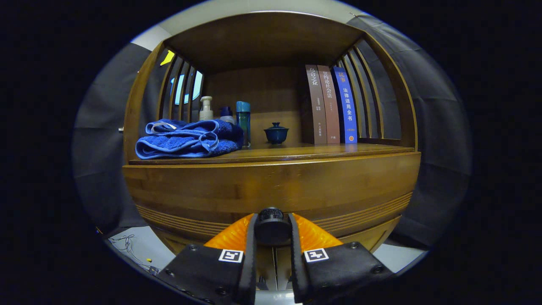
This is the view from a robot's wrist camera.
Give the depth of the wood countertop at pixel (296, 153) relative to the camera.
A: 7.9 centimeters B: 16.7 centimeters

B

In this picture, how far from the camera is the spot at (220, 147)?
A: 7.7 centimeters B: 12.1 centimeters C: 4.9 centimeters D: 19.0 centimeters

D

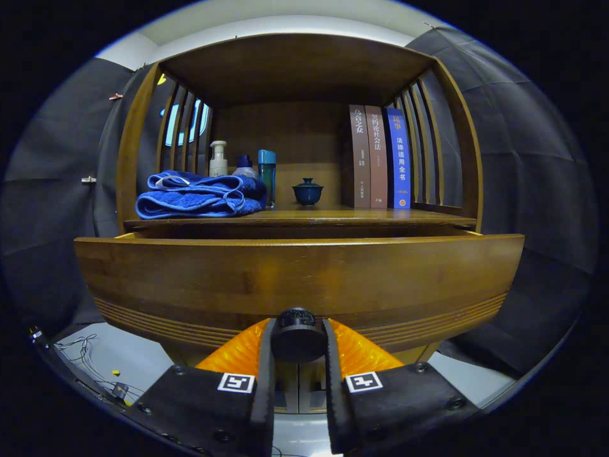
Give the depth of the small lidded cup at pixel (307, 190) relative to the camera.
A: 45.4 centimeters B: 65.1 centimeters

A

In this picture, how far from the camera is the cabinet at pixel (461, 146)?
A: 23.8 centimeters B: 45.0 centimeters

A

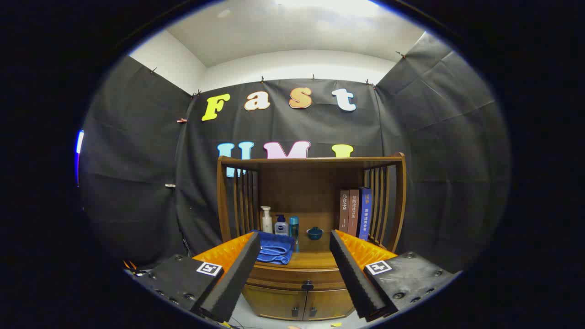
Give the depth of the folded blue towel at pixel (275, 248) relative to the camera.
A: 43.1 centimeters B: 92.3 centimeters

A

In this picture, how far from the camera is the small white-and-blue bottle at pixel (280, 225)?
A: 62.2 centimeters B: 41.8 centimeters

A

